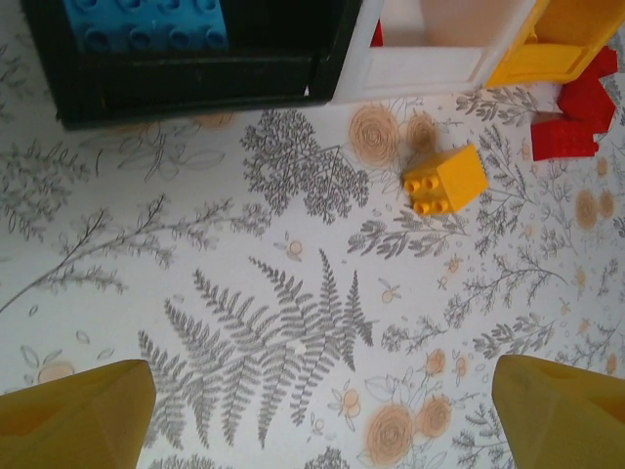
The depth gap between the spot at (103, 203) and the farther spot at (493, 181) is 0.131m.
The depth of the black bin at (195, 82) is 0.153m.
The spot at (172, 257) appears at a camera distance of 0.185m.
